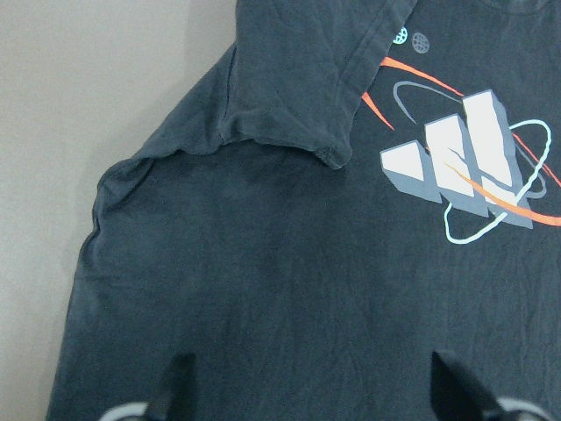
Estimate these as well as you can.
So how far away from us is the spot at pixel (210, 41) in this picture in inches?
10.9 in.
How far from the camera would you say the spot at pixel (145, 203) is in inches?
9.7 in.
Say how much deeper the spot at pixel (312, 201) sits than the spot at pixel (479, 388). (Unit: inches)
7.0 in.
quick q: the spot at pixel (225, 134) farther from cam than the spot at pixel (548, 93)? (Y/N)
N.
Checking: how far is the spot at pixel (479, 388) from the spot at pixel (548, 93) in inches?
14.2 in.
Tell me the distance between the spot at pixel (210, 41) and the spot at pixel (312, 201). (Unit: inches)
5.1 in.
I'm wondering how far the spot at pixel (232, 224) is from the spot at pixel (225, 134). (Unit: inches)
2.2 in.
